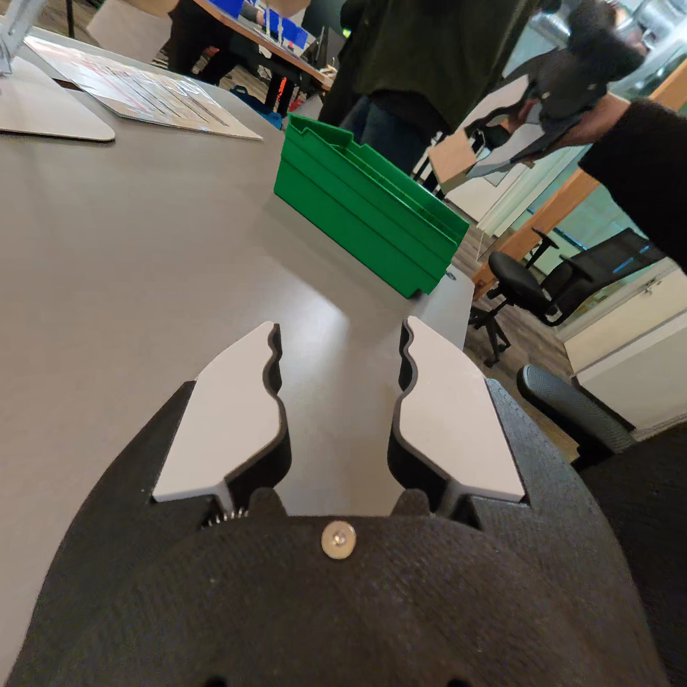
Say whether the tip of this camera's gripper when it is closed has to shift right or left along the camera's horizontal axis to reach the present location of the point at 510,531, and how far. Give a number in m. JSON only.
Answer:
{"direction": "right", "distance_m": 0.032}

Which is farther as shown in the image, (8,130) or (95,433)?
(8,130)

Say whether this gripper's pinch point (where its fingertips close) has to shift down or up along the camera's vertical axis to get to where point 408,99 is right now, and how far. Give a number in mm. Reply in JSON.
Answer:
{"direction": "up", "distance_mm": 728}

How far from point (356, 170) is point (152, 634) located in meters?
0.418

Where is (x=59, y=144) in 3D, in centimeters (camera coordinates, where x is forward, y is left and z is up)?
(27.1, 26.7, 18.7)

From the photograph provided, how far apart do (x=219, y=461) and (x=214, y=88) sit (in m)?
0.883

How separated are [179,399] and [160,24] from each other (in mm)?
2881

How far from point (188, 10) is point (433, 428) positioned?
2.811m

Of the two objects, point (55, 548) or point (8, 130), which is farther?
point (8, 130)

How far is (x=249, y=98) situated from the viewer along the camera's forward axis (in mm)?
2552

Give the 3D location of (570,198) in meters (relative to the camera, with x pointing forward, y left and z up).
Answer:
(2.238, -1.760, 1.124)

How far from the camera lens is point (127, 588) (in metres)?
0.045

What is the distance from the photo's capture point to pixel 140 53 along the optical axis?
1866 mm

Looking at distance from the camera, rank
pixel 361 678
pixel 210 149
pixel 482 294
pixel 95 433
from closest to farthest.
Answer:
pixel 361 678 → pixel 95 433 → pixel 210 149 → pixel 482 294

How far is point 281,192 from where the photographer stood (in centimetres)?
43.5

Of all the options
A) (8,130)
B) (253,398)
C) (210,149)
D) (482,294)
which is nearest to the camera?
(253,398)

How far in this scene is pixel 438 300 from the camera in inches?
19.27

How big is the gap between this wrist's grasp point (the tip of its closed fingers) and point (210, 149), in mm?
448

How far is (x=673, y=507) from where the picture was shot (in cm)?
20.7

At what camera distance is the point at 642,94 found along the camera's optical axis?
139.26 inches

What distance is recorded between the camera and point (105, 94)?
1.243 ft

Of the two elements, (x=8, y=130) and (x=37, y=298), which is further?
(x=8, y=130)

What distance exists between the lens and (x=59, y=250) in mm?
199

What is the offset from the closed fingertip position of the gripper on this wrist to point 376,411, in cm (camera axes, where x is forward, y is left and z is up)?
(10.5, -2.9, -6.8)

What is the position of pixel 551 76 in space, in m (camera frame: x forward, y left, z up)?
(0.329, -0.238, 0.305)

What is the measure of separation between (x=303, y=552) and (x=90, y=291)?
8.90 inches
